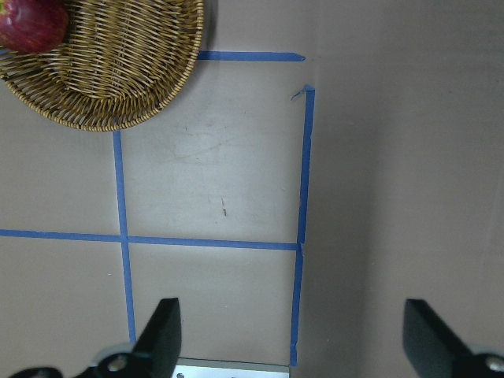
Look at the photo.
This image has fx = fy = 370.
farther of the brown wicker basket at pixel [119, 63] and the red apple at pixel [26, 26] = The brown wicker basket.
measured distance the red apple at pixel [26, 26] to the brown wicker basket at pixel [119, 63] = 9.0 cm.
